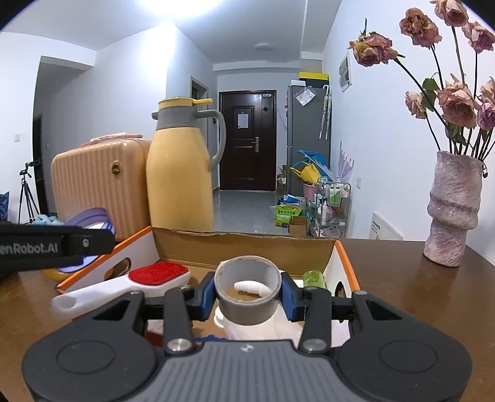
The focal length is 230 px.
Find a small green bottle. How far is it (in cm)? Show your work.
Pixel: (313, 279)
Opposite edges: (302, 278), (324, 279)
Apparent size = √((324 − 302)² + (279 − 278)²) = 22 px
True size ≈ 3.1 cm
Depth = focal length × true size ÷ apparent size = 230 × 3.1 ÷ 22 = 32.4 cm
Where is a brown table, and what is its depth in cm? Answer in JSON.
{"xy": [417, 293], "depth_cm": 29.5}
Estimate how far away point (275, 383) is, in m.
0.042
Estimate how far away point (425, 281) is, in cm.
32.3
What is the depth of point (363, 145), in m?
1.502
